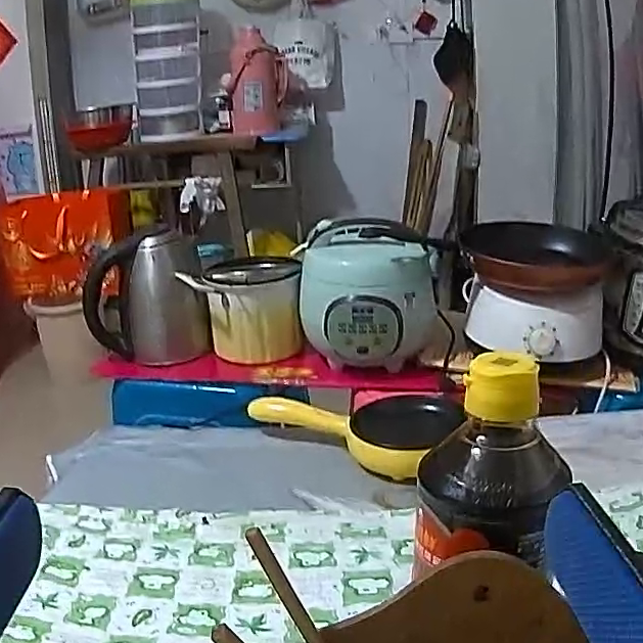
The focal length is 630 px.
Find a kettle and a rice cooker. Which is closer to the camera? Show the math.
Kettle: pixel (165, 324), depth ≈ 103.5 cm
Rice cooker: pixel (369, 310), depth ≈ 91.2 cm
Depths: 91.2 < 103.5
Closer: rice cooker
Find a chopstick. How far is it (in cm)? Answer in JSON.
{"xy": [227, 638], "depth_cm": 19.4}
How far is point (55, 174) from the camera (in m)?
2.284
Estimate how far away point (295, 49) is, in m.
2.173
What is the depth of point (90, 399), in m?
1.940
